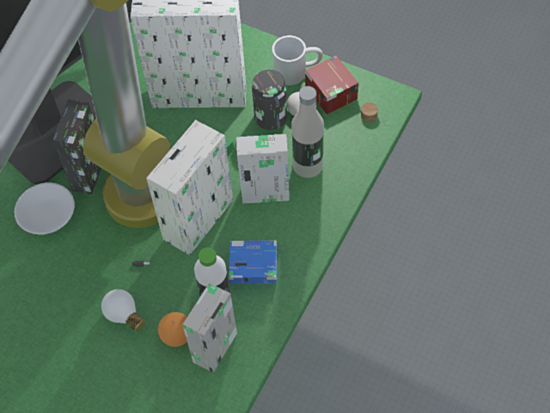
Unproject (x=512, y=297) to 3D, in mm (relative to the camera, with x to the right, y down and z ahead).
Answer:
(684, 261, 2722)

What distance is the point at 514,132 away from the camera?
9.899 feet

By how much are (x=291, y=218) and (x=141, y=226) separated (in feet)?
0.95

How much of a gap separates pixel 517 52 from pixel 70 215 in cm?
191.2

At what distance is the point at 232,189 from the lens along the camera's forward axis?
185.5 cm

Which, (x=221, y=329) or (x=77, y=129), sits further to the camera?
(x=77, y=129)

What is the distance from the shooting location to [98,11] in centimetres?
137.5

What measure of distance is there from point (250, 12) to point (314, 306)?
1152mm

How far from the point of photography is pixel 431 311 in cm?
270.8

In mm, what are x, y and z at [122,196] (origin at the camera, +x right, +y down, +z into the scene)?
(-288, -19, 1785)

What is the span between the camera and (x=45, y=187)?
72.71 inches

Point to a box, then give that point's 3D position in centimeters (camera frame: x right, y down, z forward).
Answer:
(192, 187), at (-14.4, -3.4, 164.1)

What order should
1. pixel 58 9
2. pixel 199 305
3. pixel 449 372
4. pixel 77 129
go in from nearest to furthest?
pixel 58 9
pixel 199 305
pixel 77 129
pixel 449 372

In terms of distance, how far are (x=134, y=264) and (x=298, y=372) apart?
0.98 meters

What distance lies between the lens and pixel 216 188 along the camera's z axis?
5.706 feet

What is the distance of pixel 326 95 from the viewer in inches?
74.68

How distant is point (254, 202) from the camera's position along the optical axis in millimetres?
1836

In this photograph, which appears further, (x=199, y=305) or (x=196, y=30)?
(x=196, y=30)
